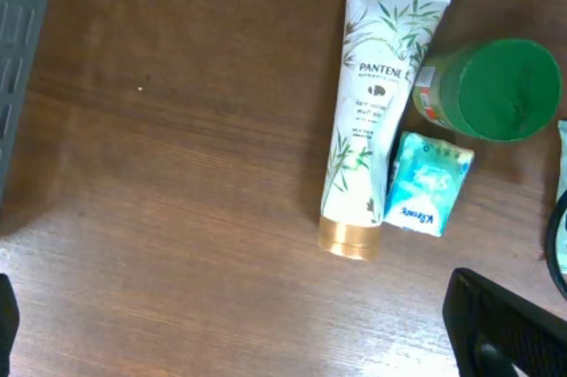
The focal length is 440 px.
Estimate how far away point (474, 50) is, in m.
0.277
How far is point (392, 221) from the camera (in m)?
0.349
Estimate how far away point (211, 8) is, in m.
0.356
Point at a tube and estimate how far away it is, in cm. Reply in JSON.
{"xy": [395, 14], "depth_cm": 32.6}
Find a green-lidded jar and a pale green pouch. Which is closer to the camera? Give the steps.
Green-lidded jar: pixel (487, 94), depth ~ 27.4 cm
Pale green pouch: pixel (433, 162), depth ~ 33.5 cm
Depths: 27.4 < 33.5
Closer: green-lidded jar
